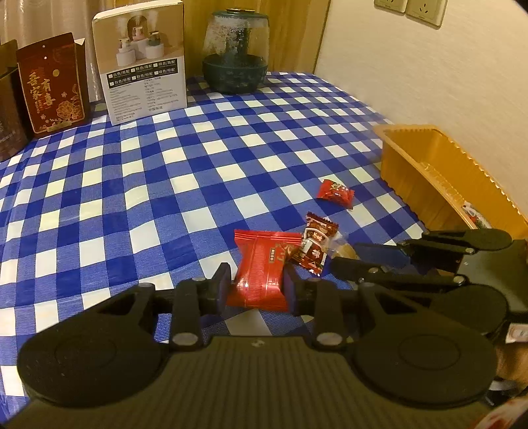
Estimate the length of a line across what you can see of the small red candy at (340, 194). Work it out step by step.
Real span ~ 4.0 cm
Edge pixels: (319, 187), (353, 199)
Apparent span = sqrt((353 - 319)**2 + (199 - 187)**2) = 36 px
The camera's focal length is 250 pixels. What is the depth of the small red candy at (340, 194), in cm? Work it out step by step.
Depth = focal length * real span / apparent span = 250 * 4.0 / 36 = 27.8 cm
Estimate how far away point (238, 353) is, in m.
0.055
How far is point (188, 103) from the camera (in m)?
0.388
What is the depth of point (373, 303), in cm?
7.6
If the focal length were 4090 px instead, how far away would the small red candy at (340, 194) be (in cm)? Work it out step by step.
Depth = focal length * real span / apparent span = 4090 * 4.0 / 36 = 454.4 cm
